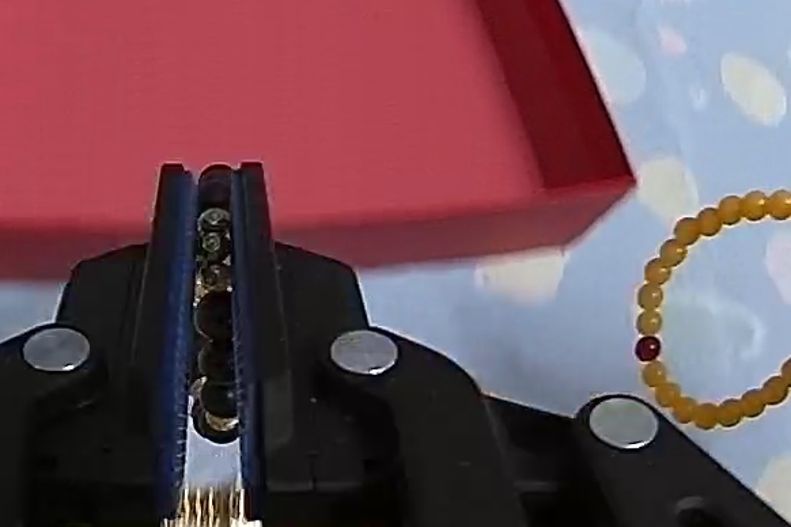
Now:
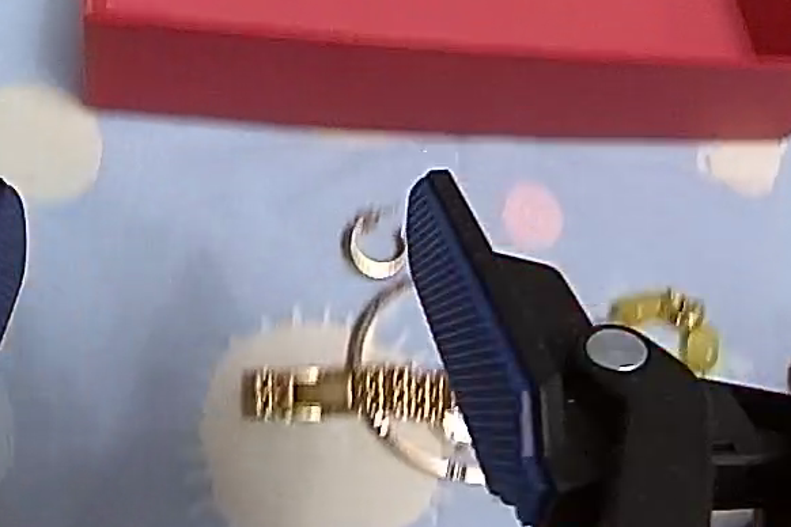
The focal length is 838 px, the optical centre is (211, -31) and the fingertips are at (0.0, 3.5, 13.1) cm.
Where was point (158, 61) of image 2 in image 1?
out of view
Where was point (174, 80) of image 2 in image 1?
out of view
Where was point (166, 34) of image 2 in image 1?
out of view
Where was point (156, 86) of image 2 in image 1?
out of view
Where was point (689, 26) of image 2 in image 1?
[470, 152]
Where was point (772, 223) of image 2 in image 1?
[555, 325]
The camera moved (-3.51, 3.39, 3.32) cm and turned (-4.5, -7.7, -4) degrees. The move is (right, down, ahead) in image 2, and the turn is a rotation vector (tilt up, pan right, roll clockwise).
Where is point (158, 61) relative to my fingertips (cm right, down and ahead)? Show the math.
Same point in image 1: out of view, so can't triangulate
Depth ≈ 19.7 cm
Right of the camera = (x − centre x) × depth ÷ focal length = (158 − 211) × 19.7 ÷ 838 = -1.2 cm
Down from the camera = (y − centre y) × depth ÷ focal length = (61 − (-31)) × 19.7 ÷ 838 = 2.2 cm
From the fingertips = (right, down, depth) − fingertips = (-1.2, 2.2, 19.7) − (0.0, 3.5, 13.1) = (-1.2, -1.3, 6.6) cm
Would closing now pinch that exact spot? no
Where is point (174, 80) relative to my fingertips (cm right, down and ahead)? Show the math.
Same point in image 1: out of view, so can't triangulate
Depth ≈ 20.5 cm
Right of the camera = (x − centre x) × depth ÷ focal length = (174 − 211) × 20.5 ÷ 838 = -0.9 cm
Down from the camera = (y − centre y) × depth ÷ focal length = (80 − (-31)) × 20.5 ÷ 838 = 2.7 cm
From the fingertips = (right, down, depth) − fingertips = (-0.9, 2.7, 20.5) − (0.0, 3.5, 13.1) = (-0.9, -0.8, 7.4) cm
Would closing now pinch that exact spot? no
